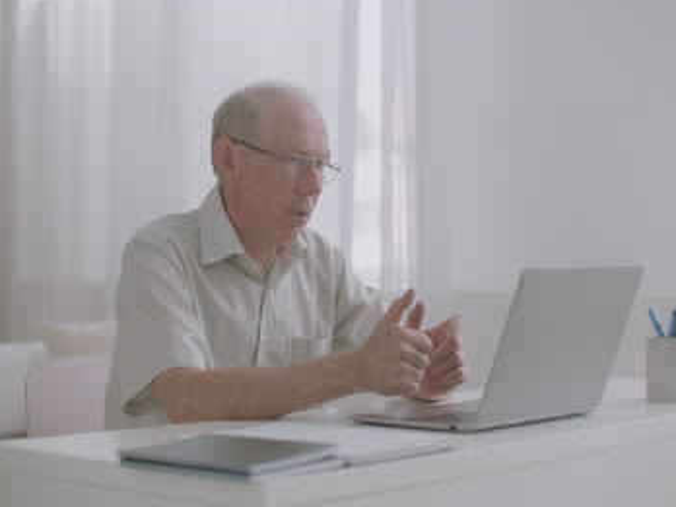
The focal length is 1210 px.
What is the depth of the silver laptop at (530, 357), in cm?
160.9
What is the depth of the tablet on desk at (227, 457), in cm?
118.9
